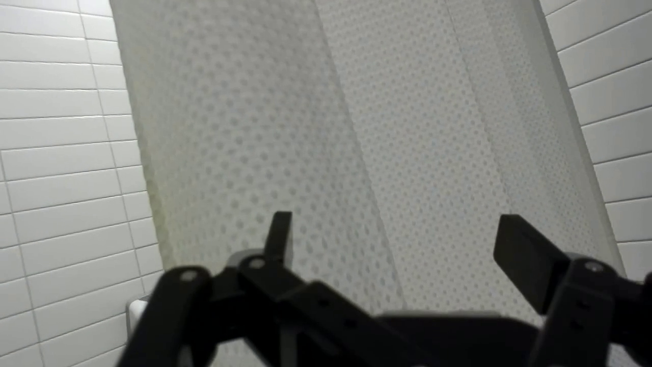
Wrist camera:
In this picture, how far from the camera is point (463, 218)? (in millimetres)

approx. 325 millimetres

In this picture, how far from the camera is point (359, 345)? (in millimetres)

approx. 75 millimetres

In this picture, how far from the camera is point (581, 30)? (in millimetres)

approx. 781 millimetres

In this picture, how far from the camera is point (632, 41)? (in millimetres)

approx. 726 millimetres

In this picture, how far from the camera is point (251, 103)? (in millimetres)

approx. 186 millimetres

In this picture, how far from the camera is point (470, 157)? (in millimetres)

approx. 330 millimetres

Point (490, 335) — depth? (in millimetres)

approx. 88 millimetres

